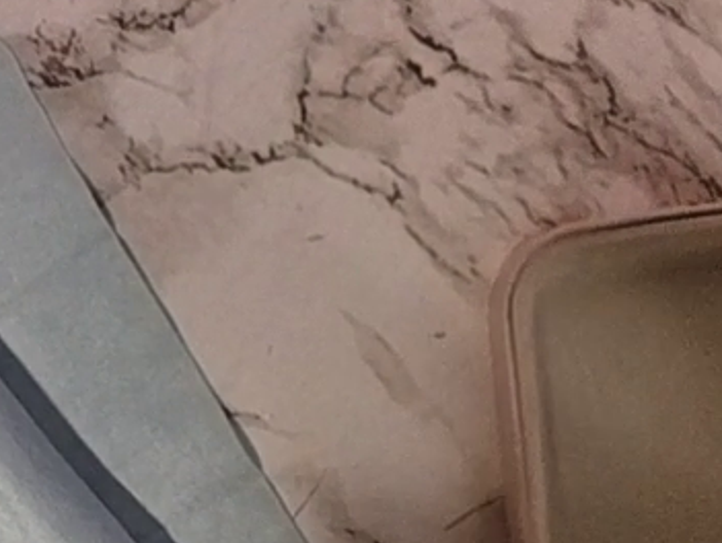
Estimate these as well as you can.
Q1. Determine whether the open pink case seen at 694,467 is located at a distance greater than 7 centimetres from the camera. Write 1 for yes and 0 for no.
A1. 1

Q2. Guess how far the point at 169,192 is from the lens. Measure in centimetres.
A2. 12.9

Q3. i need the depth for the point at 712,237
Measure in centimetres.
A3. 12.0

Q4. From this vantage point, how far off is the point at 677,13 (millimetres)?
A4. 134

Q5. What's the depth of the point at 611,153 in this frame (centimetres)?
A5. 13.2

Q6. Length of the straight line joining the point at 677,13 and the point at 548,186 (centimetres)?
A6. 5.0

